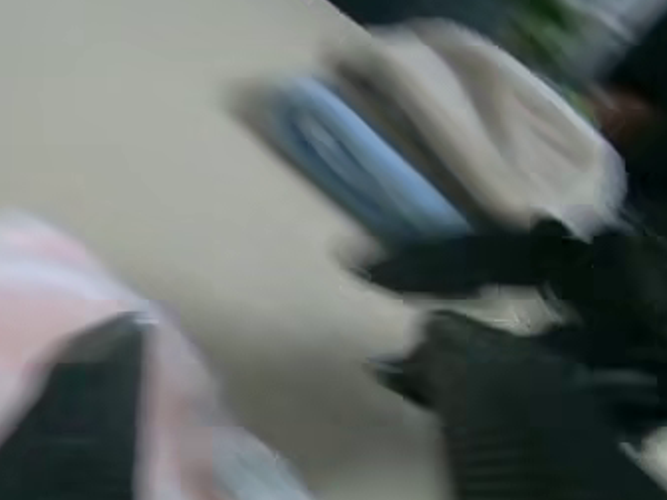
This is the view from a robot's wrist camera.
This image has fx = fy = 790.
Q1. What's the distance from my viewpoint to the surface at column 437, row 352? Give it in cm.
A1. ~10.5 centimetres.

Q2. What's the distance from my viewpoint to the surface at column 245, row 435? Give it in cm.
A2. ~25.8 centimetres.

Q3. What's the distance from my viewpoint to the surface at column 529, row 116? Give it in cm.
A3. ~49.9 centimetres.

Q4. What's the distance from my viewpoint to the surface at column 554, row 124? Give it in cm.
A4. ~50.1 centimetres.

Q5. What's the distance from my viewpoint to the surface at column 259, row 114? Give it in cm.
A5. ~48.8 centimetres.

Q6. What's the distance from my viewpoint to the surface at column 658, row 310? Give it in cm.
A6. ~20.0 centimetres.

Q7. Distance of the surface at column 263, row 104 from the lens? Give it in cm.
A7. ~50.1 centimetres.

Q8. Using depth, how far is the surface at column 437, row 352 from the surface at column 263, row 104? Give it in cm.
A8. ~41.4 centimetres.

